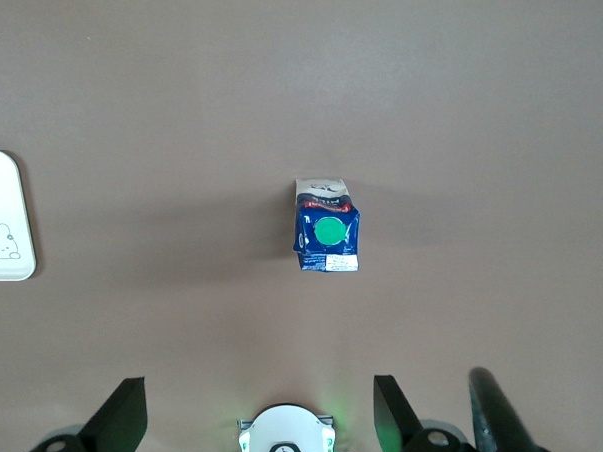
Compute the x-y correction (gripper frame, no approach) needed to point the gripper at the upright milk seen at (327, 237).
right: 0.06 m / up: 0.03 m
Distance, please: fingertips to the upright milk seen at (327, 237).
0.29 m
